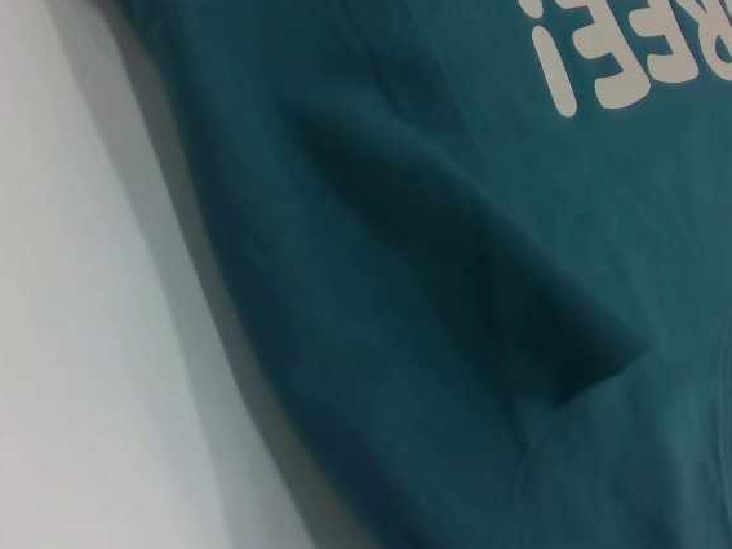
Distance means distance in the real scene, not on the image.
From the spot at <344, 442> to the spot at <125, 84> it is 0.107 m.
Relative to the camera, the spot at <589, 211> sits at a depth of 0.278 m.
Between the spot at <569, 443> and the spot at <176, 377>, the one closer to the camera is the spot at <176, 377>.
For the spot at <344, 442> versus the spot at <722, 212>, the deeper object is the spot at <722, 212>.
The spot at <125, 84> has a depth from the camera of 0.203 m.
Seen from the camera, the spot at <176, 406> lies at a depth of 0.186 m.
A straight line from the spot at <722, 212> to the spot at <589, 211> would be 0.076 m long.
